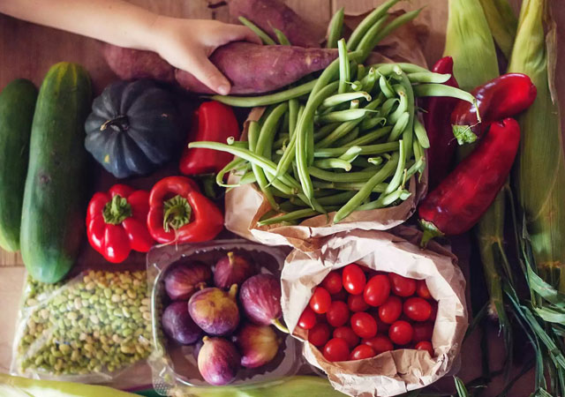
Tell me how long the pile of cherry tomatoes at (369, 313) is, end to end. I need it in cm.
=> 13.1 centimeters.
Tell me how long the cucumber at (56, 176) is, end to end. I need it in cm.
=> 21.9 centimeters.
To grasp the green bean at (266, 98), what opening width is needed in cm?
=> 0.9 centimeters.
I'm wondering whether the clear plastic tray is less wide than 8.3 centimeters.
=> No.
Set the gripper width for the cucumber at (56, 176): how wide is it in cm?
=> 5.8 centimeters.
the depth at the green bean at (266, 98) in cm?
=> 72.8 centimeters.
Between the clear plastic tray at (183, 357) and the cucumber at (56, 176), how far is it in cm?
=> 21.9 centimeters.
